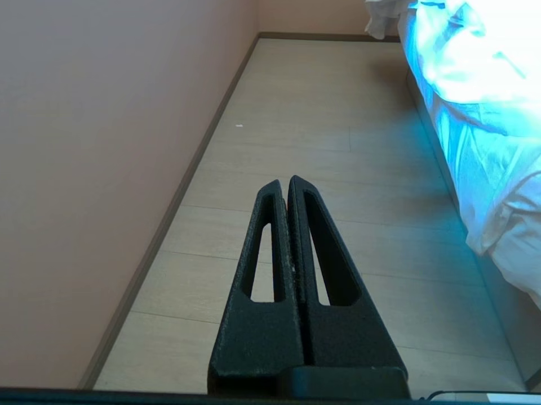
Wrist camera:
Can you tell how far the point at [403, 59] is from the camera?
Answer:
221 centimetres
Find the depth of the point at [136, 22].
Answer:
82 centimetres
Is the point at [263, 98] farther from the camera than the point at [55, 284], or is it the other way around?
Answer:
The point at [263, 98]
What's the z-distance of the point at [188, 320] from the camera?
Answer:
86 centimetres
What's the distance from my viewpoint to the point at [212, 49]?
Answer:
144 centimetres
